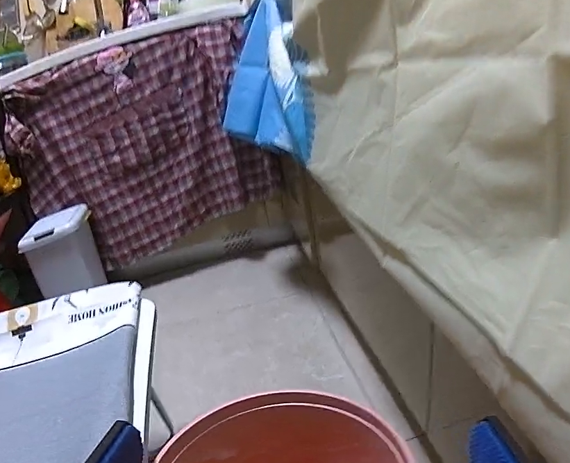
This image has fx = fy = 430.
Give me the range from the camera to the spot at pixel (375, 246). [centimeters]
It's roughly 41.0 centimeters from the lens.
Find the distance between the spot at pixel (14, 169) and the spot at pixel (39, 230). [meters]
Close to 0.276 meters.
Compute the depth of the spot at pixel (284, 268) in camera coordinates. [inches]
About 52.4 inches.
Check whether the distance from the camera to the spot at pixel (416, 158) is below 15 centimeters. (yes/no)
No
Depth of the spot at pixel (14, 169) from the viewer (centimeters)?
Estimated at 114.9 centimeters.
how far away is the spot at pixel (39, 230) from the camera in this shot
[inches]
It's roughly 41.8 inches from the lens.
